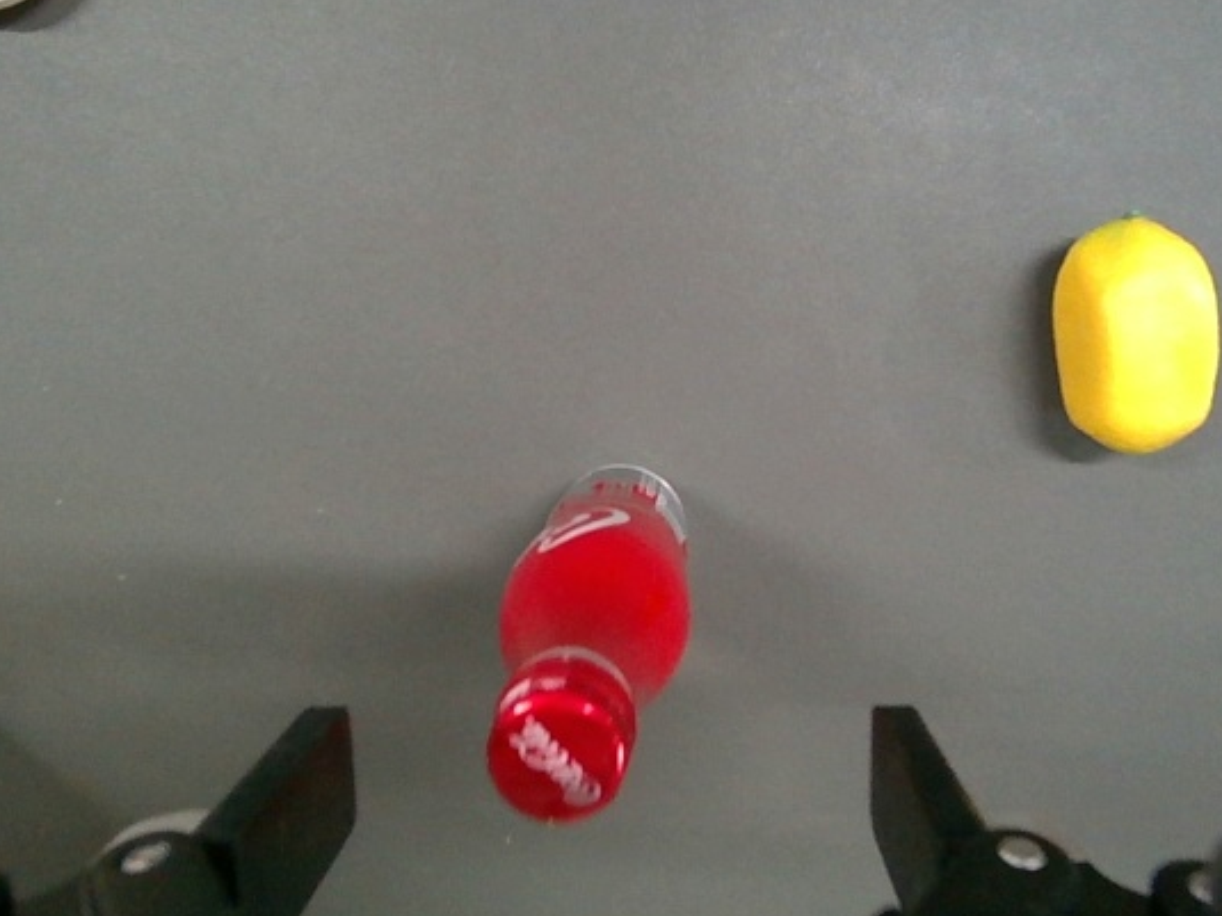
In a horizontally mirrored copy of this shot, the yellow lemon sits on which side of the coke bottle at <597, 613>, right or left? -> left
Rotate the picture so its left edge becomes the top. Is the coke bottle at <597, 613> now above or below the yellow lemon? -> above
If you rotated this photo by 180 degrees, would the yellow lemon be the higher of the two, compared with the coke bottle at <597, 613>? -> no
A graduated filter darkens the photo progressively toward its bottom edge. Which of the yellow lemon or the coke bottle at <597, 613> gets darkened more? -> the coke bottle
